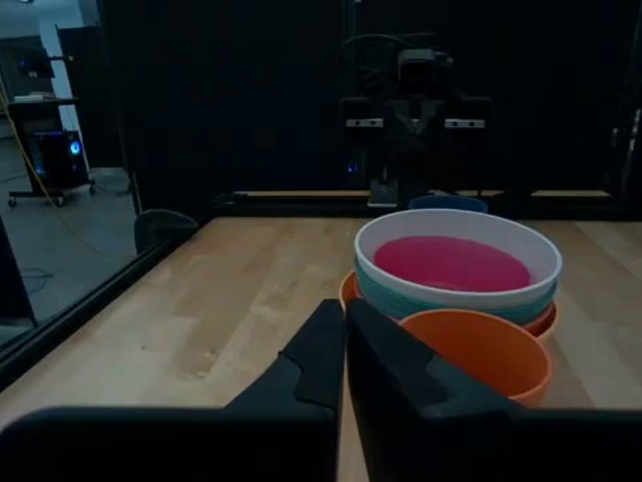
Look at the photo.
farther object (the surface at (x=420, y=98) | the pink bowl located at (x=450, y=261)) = surface at (x=420, y=98)
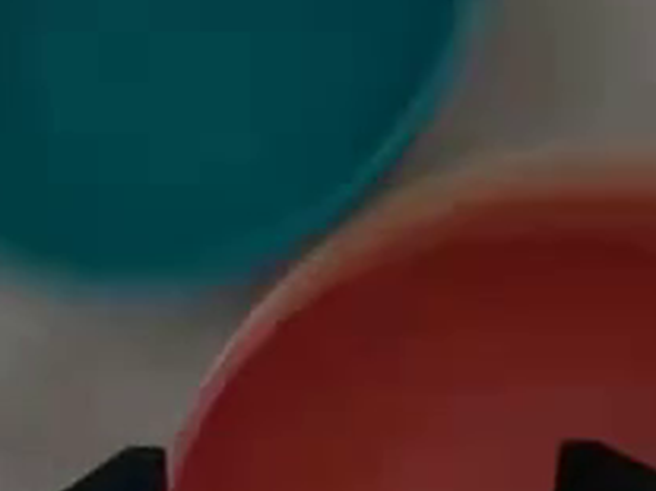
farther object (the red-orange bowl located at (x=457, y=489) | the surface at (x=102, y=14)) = surface at (x=102, y=14)
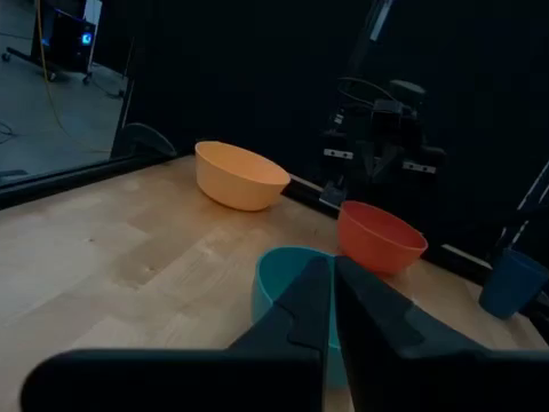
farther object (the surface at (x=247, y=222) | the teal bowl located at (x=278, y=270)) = surface at (x=247, y=222)
